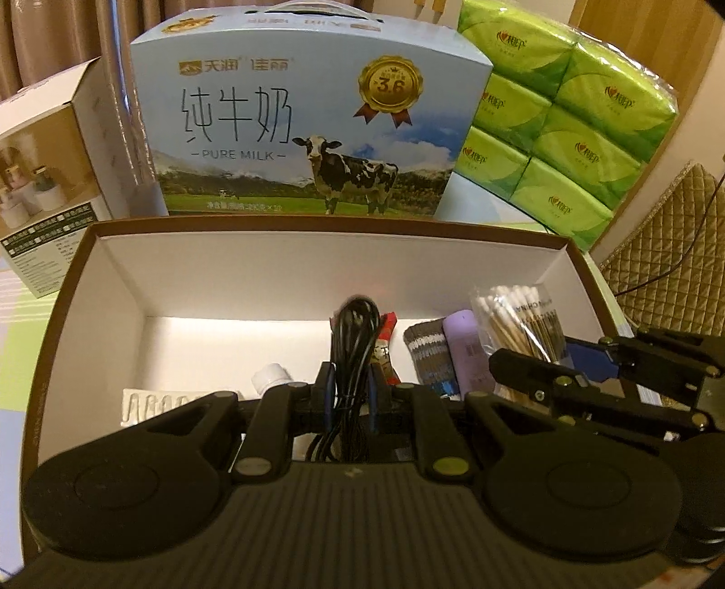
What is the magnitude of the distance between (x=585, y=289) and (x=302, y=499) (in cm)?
23.5

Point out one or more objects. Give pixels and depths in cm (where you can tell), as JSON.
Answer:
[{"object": "blue milk carton", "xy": [308, 132], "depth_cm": 24.3}, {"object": "bundled black cable", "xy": [354, 345]}, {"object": "small white carton", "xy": [50, 190]}, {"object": "swab bag", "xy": [517, 317], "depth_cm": 14.7}, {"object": "green tissue pack", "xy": [571, 113], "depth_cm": 27.9}]

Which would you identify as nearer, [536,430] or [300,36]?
[536,430]

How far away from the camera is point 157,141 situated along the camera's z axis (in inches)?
9.17

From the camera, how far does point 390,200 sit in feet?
0.991

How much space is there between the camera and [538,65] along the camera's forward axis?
26.2 centimetres

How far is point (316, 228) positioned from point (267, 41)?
0.454 ft

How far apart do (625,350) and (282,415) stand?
0.149m

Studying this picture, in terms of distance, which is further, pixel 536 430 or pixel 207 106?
pixel 207 106

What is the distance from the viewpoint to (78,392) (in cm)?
14.2

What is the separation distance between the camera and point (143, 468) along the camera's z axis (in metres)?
0.051

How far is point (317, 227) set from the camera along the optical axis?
19.3 cm

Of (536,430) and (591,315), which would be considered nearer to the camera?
(536,430)

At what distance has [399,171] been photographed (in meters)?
0.275

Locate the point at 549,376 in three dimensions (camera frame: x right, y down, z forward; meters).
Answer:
(0.079, 0.035, 0.116)

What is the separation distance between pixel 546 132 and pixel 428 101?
198 millimetres

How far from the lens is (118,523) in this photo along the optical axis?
0.117ft

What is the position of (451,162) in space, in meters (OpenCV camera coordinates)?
(0.084, -0.108, 0.268)
